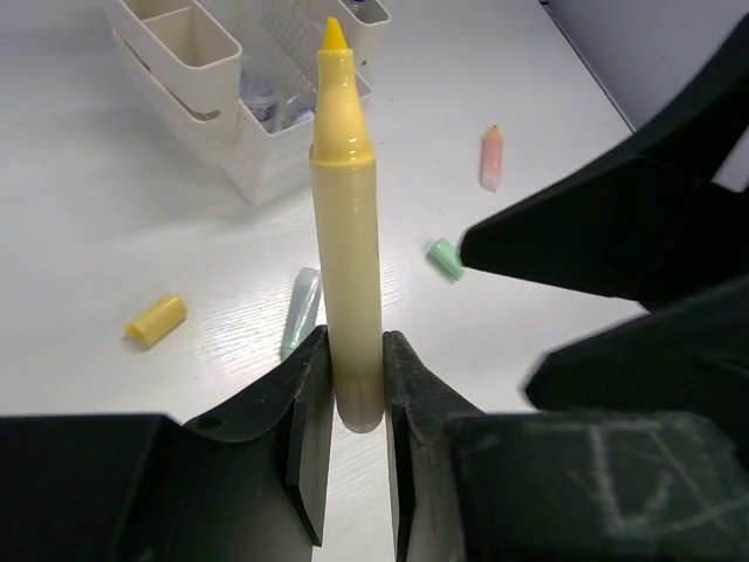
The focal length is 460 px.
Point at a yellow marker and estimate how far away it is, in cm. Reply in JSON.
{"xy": [342, 152], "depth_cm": 9.0}
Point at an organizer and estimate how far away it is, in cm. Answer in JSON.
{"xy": [185, 49], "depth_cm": 34.2}
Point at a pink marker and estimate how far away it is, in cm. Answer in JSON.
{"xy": [493, 141], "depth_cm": 58.4}
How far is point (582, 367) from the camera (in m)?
0.094
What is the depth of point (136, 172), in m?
0.406
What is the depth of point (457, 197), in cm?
53.4
